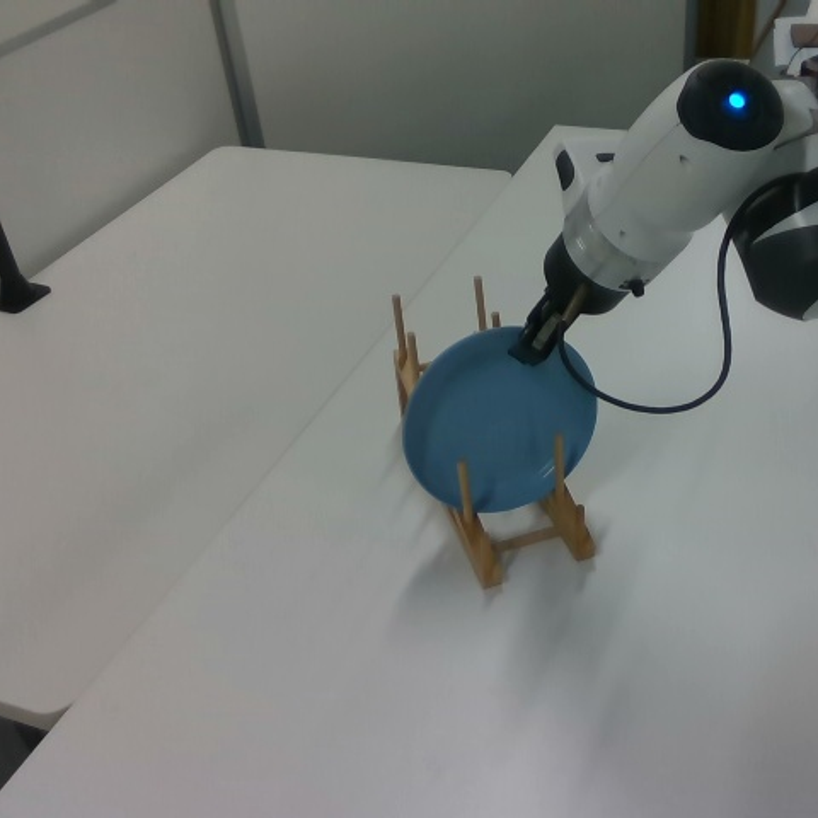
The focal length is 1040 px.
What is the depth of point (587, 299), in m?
0.831
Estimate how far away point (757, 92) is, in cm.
67.4
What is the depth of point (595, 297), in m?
0.828
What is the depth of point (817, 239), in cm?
70.8
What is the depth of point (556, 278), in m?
0.836
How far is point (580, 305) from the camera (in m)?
0.841
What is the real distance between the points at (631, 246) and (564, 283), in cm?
9.0
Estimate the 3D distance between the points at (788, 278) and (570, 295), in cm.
18.4
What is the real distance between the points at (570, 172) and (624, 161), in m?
0.094
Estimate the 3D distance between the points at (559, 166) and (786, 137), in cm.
18.1
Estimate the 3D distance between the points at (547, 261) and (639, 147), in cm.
16.7
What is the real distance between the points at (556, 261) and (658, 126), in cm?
17.5
